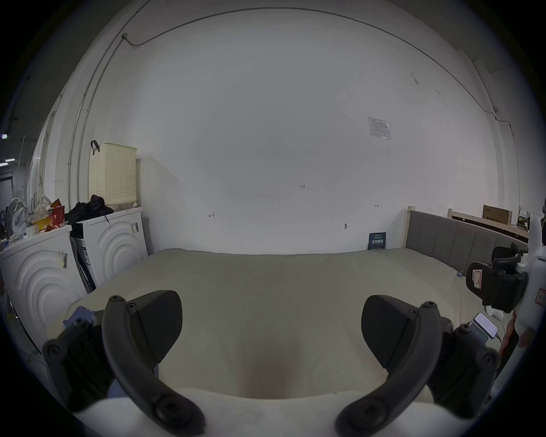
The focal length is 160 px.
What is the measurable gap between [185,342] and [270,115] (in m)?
1.302

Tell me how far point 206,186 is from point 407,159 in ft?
5.451

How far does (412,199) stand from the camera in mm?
1072

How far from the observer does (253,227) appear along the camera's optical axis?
1.124m

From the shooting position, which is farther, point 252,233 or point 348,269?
point 252,233

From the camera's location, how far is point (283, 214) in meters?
1.107

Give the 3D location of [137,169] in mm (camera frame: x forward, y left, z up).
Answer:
(1052, 1205, 437)

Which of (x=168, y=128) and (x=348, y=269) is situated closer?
(x=348, y=269)

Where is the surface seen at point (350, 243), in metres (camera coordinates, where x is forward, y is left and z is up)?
(1.139, -0.593, -0.183)

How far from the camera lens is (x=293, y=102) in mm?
972

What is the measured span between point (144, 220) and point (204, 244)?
2.078ft

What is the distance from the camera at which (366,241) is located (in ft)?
3.728

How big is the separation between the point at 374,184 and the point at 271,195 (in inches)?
31.52

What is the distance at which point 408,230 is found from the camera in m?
1.022

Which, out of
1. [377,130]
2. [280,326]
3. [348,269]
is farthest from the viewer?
[377,130]

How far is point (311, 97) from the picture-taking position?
3.145 feet

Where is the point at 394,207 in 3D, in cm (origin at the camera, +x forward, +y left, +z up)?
(108.9, -100.1, 9.9)

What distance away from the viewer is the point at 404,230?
3.542 ft

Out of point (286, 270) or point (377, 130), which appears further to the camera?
point (377, 130)

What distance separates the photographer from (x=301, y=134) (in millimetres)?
1016

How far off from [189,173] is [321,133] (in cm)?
100.4

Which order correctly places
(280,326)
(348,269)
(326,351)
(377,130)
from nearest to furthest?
1. (326,351)
2. (280,326)
3. (348,269)
4. (377,130)

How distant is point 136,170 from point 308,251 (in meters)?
1.617
